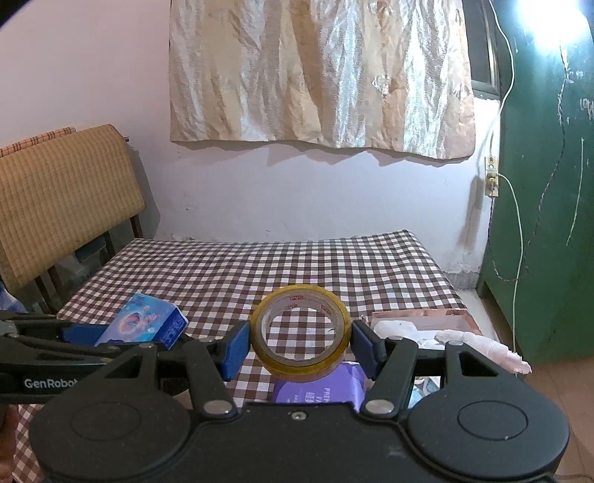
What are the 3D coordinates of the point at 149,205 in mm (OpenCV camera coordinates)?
(-785, -273, 1261)

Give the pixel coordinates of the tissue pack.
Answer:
[144,323]

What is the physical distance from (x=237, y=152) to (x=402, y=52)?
792 millimetres

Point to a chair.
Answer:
(62,193)

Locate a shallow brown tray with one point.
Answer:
(423, 316)

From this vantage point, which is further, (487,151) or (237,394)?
(487,151)

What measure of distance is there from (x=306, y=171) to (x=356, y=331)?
1041 mm

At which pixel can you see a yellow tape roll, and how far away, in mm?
(300, 334), 430 mm

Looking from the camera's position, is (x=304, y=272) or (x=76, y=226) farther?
(x=76, y=226)

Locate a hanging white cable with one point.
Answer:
[521, 236]

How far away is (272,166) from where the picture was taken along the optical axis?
109.0cm

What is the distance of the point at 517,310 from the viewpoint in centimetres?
75.1

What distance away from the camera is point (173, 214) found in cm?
126.4

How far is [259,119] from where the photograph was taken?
99.2 centimetres

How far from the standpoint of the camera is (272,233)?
1.231 m

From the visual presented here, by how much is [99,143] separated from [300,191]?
89.6cm

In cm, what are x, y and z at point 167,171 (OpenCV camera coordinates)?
(-63.5, -41.3, 115.9)

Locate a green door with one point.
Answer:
(545, 223)

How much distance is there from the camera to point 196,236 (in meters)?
1.299

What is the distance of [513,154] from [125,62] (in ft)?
5.762

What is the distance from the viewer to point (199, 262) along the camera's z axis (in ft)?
2.096

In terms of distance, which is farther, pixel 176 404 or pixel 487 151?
pixel 487 151

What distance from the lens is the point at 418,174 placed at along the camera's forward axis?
3.318 feet
